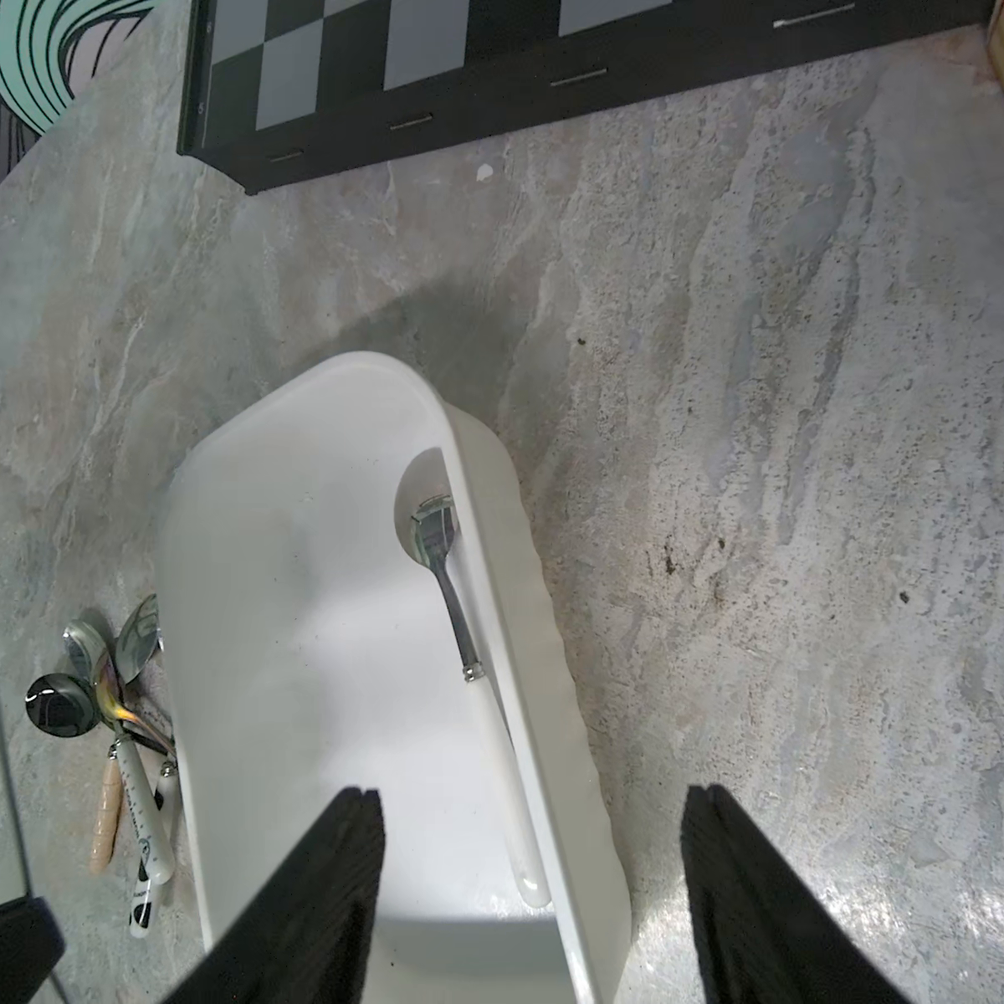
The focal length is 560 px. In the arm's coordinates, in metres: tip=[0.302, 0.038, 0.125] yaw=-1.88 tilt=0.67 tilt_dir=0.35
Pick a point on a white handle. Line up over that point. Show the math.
White handle: at (481, 695)
Spot straight below the gripper: (665, 665)
Gap right in the picture ≈ -0.074 m
Gap up in the picture ≈ -0.018 m
Picture right, in the arm's axes = (cos(yaw), sin(yaw)) = (cos(-1.88), sin(-1.88)) = (-0.304, -0.953)
Picture up, in the arm's axes = (-sin(yaw), cos(yaw)) = (0.953, -0.304)
Move = gap right × picture right + gap up × picture up = -0.074 × (-0.304, -0.953) + (-0.018) × (0.953, -0.304) = (0.005, 0.076) m
Goal = tip + move = (0.302, 0.038) + (0.005, 0.076) = (0.307, 0.114) m
Distance to move = √(0.005² + 0.076²) = 0.076 m
Already lined up (within 0.02 m)? 0.076 ≥ 0.02, so no
